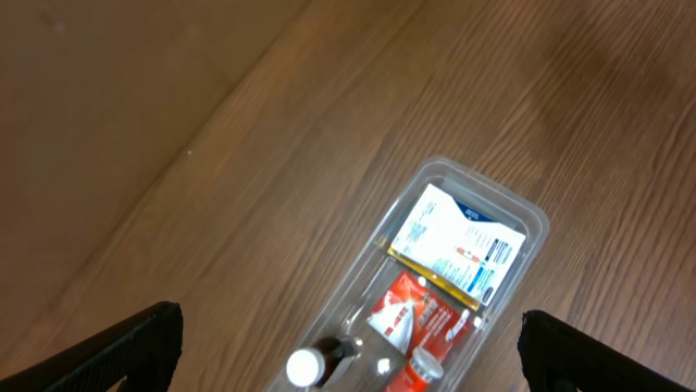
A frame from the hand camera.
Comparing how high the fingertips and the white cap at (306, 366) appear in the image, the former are higher.
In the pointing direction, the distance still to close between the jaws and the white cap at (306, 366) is 14 cm.
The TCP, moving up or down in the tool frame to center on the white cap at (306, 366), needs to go 19 cm down.
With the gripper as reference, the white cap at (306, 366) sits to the left.
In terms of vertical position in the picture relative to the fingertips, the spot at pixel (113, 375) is further down.
